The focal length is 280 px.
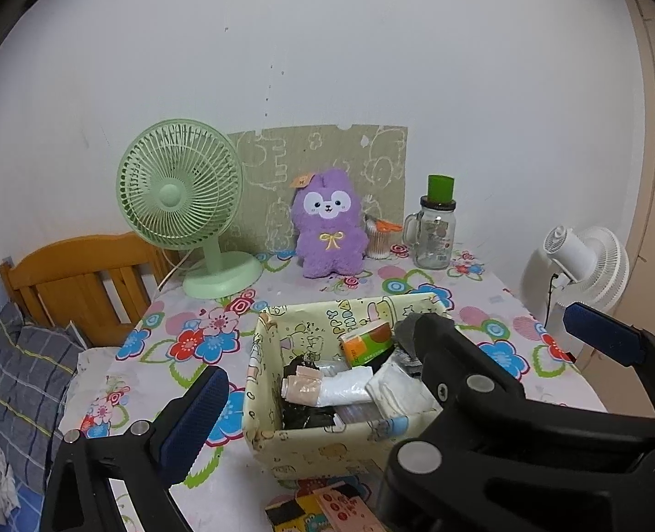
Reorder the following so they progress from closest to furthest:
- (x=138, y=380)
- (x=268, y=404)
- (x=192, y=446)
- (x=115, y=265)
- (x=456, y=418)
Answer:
1. (x=456, y=418)
2. (x=192, y=446)
3. (x=268, y=404)
4. (x=138, y=380)
5. (x=115, y=265)

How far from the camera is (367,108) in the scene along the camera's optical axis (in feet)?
1.773

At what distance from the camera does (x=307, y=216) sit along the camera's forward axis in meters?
0.544

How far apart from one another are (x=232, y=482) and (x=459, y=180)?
28.66 inches

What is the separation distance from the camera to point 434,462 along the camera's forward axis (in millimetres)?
40

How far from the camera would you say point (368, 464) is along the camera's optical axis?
7.55 inches

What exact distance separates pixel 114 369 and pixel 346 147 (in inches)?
24.24

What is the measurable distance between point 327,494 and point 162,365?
29.7 centimetres

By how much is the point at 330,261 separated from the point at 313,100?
13.67 inches

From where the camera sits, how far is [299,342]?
1.022 ft

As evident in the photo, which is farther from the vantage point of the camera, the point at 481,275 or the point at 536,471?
the point at 481,275

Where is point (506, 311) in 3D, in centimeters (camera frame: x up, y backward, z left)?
(-7.4, -41.7, -31.2)

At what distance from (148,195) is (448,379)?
0.445 metres

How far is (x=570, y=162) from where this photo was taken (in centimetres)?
58.6

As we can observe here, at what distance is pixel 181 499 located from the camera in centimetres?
17.8

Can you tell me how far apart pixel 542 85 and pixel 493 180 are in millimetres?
353

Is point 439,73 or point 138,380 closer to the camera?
point 138,380

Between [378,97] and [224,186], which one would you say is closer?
[224,186]

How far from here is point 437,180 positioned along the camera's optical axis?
0.491 metres

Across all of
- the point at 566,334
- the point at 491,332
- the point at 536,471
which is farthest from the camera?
the point at 566,334

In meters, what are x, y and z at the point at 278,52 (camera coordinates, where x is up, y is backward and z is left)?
(0.457, -0.467, 0.110)

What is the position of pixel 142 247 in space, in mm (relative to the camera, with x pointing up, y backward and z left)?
(53, -594, 460)

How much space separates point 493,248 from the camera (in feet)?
2.329
